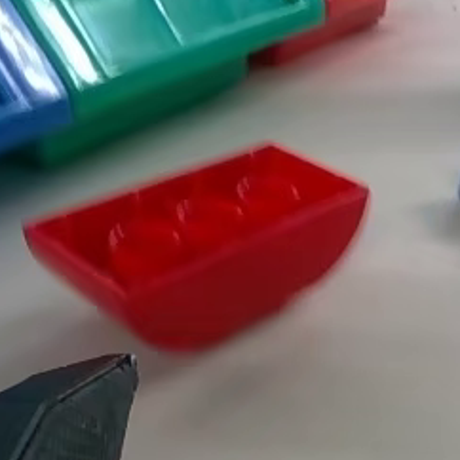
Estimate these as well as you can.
Along its longest axis, the red brick measures 6.2 cm.
From the image, the width of the red brick is estimated at 3.6 cm.
